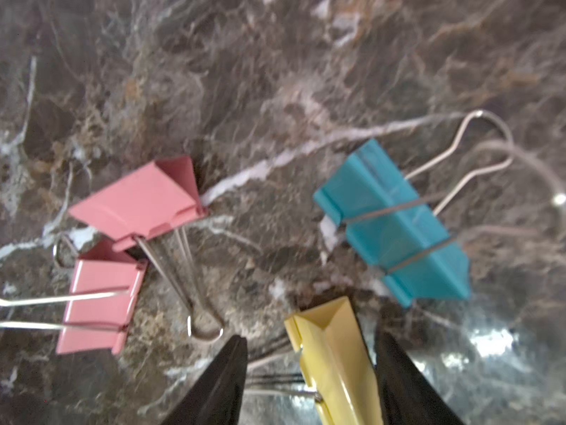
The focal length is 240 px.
For alignment with the teal clip near (392, 220), would you move the gripper left or right? Answer in a sentence. -> To center on the teal clip near (392, 220), the arm must translate right.
Which way, up or down in its own camera frame, should the end effector shift to point directly at the teal clip near (392, 220)? Answer in a sentence. -> In the camera picture, the jaws need to travel toward the teal clip near (392, 220) by going up.
Sideways move to line up with the yellow clip near (334, 360), please. A rough figure will do. Answer in a sentence. -> With respect to the gripper tips, the lateral displacement of the yellow clip near (334, 360) is 0.01 meters to the right.
